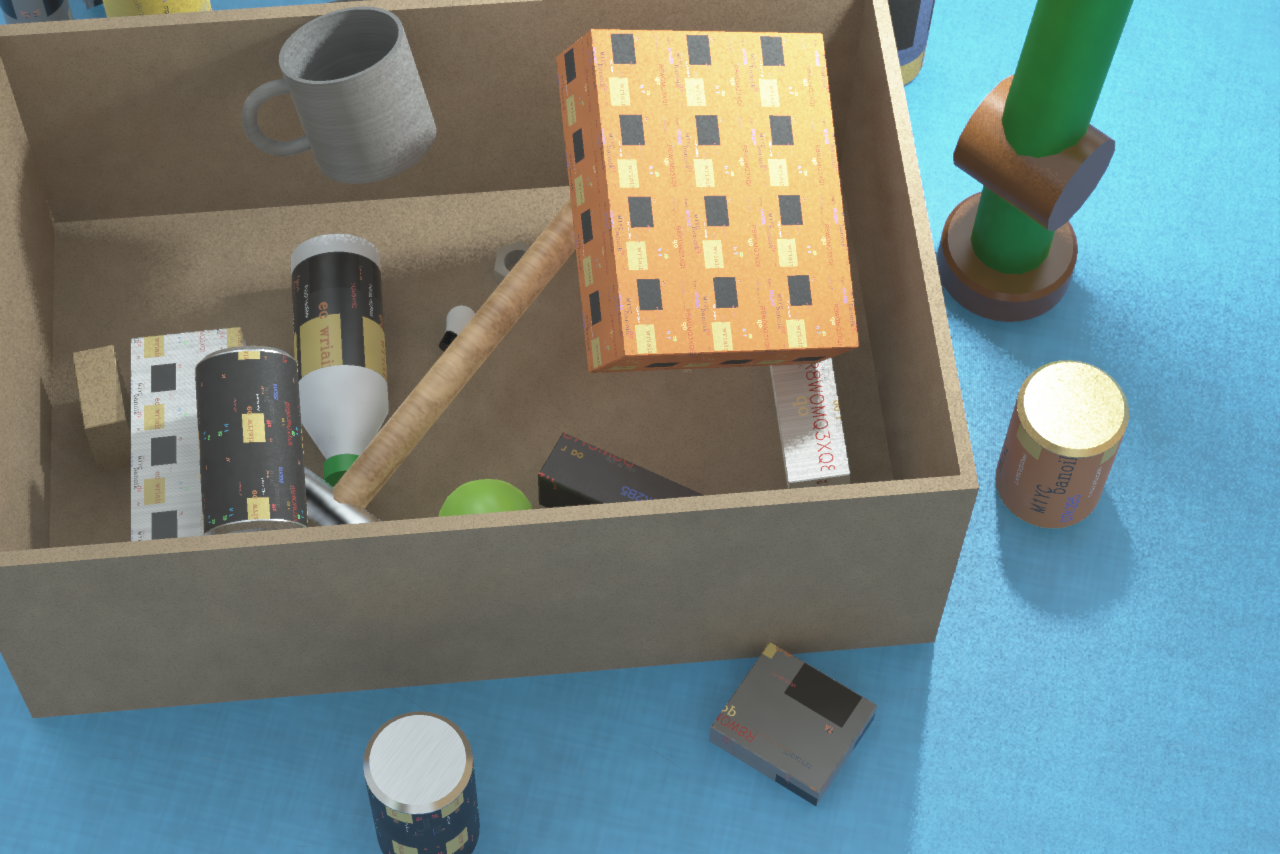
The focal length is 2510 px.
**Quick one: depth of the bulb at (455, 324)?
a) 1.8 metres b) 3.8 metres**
a

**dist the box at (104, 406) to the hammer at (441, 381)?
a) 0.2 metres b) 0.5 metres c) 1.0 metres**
a

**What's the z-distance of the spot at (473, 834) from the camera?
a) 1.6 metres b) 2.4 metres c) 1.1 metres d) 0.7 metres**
a

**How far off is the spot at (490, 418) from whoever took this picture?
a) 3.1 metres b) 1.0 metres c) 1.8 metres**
c

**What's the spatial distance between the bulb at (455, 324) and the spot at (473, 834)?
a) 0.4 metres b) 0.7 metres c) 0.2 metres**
a

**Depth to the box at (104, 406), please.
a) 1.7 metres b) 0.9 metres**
a

